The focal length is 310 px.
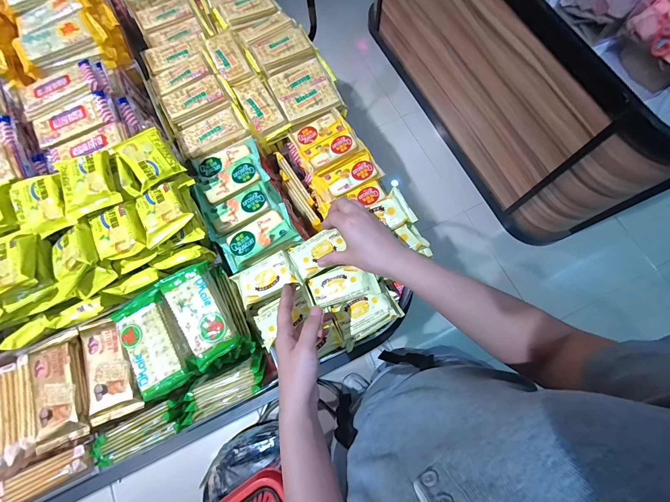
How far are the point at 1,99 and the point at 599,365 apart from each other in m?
0.78

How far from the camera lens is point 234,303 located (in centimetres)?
45.9

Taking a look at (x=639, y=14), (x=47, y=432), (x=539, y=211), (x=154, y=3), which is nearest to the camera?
(x=47, y=432)

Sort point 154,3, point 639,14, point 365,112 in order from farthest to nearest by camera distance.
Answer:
point 365,112
point 639,14
point 154,3

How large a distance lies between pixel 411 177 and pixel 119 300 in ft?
4.71

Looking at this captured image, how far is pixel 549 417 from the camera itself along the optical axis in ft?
0.63

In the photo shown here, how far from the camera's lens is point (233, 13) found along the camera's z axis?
639 mm

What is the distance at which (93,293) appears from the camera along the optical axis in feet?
1.34

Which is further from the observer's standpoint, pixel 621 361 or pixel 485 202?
pixel 485 202

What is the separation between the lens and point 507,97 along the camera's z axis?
1163mm

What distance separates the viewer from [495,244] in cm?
146.3

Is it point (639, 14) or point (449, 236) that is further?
point (449, 236)

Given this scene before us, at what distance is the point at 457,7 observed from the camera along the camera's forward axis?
121.1cm

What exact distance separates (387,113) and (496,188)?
0.70 meters

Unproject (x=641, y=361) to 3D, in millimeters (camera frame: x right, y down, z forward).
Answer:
(236, 86, 239)

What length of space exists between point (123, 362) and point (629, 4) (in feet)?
4.17

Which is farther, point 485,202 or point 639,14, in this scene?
point 485,202

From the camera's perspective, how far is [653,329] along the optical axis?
1.34 metres

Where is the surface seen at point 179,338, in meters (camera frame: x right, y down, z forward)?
(-0.206, 0.115, 0.411)

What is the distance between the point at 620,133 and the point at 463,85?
2.277 ft

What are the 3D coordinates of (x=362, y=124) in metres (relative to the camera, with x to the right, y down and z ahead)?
(0.154, -0.718, 1.759)

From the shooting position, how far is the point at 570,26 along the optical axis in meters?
0.87

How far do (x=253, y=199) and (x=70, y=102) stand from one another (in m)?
0.30
